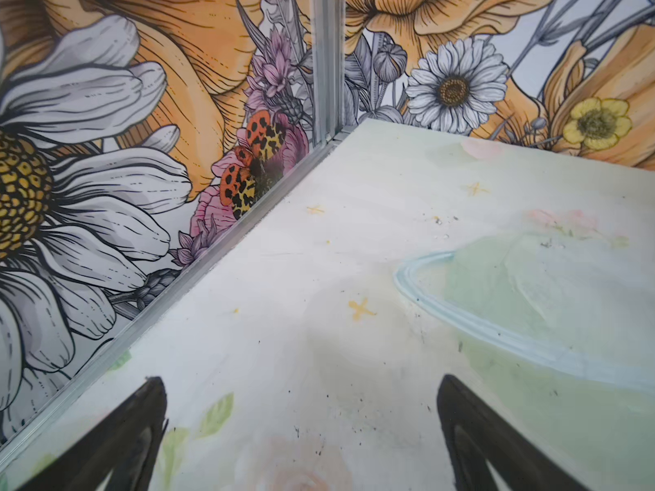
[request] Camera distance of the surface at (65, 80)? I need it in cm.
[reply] 18.0 cm
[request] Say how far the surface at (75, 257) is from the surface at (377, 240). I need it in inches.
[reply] 11.1 in
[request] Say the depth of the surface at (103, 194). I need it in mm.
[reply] 226 mm
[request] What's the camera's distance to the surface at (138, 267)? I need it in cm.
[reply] 27.7 cm
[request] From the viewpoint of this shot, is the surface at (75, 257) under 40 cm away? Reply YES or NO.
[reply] YES
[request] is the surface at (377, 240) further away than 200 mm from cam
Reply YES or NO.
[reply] YES
